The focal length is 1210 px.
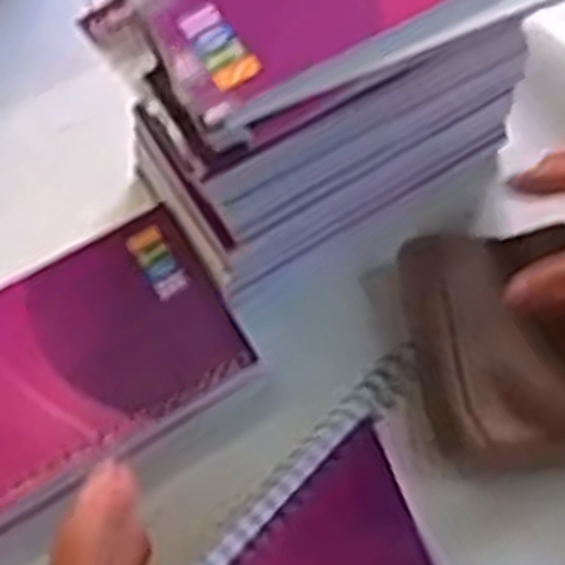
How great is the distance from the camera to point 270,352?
456mm

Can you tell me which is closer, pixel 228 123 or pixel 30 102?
pixel 228 123

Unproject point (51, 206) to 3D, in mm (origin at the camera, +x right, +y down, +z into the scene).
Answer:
(-96, -32, 516)

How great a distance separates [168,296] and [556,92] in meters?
0.18

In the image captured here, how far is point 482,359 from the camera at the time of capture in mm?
437

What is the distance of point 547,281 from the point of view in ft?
1.35

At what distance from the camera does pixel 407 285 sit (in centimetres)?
45.4

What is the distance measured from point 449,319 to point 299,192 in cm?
7.3

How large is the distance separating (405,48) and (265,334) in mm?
138

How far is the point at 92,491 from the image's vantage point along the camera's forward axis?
1.084 feet

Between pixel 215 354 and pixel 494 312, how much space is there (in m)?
0.10

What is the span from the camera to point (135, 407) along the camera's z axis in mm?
448

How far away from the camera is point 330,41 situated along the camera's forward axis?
36.0cm

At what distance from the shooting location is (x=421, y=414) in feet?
1.43

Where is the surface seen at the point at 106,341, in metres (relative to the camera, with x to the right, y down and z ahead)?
(-0.064, 0.021, 0.459)

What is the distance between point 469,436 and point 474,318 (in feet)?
0.15

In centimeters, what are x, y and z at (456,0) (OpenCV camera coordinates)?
(5.3, -8.6, 35.9)

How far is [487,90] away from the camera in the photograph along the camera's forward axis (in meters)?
0.46

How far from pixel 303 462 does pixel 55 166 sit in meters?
0.21
